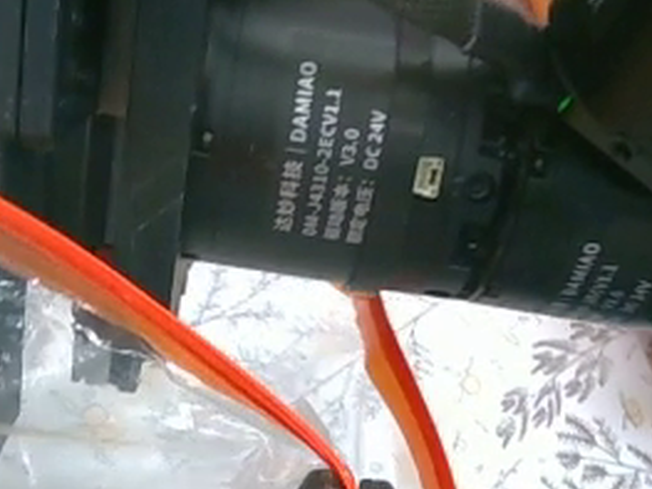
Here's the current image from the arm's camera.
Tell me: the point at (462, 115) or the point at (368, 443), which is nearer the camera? I'd say the point at (462, 115).
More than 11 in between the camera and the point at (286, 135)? No
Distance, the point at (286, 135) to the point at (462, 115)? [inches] I'd say 1.2 in.
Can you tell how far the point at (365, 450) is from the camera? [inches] Looks like 15.2 in.
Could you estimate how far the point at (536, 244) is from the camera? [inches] It's roughly 6.9 in from the lens.
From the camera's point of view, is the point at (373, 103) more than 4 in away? Yes
